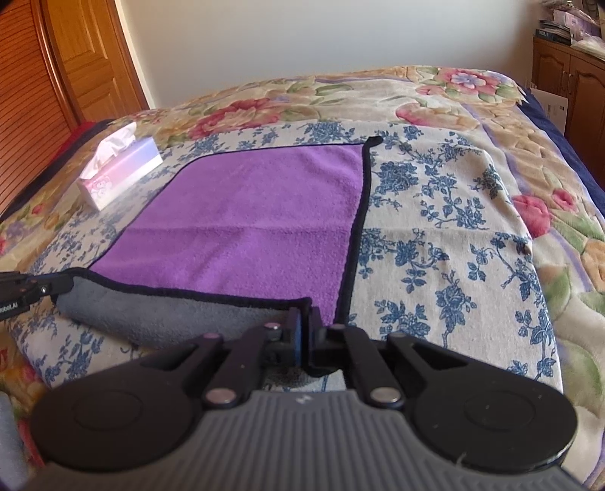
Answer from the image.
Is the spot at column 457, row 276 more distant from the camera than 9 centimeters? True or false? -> true
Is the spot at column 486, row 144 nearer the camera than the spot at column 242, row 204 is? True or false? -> false
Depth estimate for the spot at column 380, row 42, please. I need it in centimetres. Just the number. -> 113
